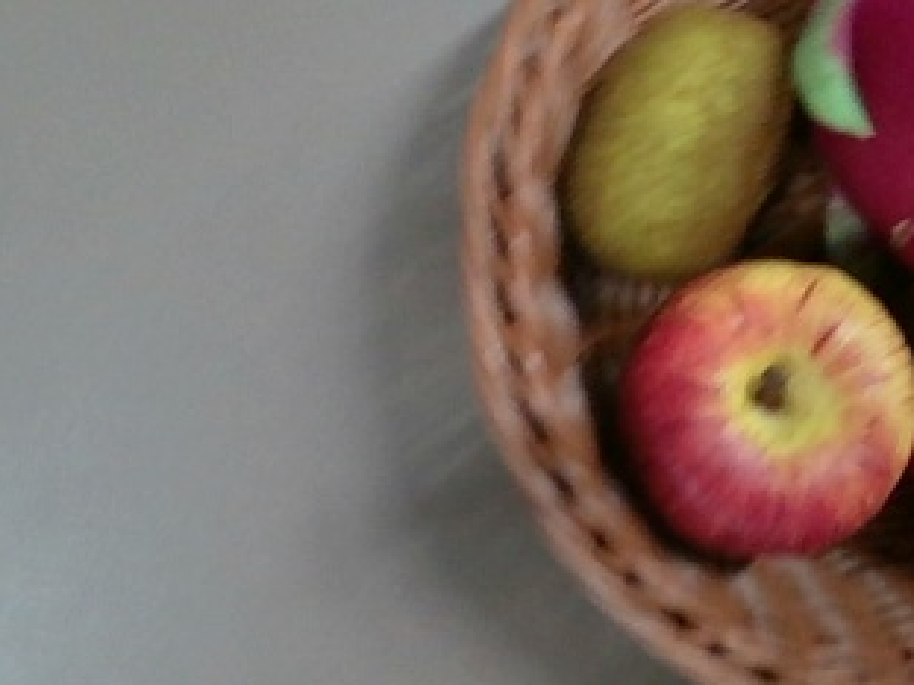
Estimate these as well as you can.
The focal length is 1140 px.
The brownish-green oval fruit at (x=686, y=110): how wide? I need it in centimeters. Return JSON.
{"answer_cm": 4.6}
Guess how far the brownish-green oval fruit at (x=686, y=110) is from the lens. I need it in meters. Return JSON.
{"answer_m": 0.259}
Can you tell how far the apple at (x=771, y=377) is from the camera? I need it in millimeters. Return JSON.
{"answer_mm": 259}
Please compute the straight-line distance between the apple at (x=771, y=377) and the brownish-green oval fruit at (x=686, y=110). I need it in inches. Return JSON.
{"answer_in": 2.5}
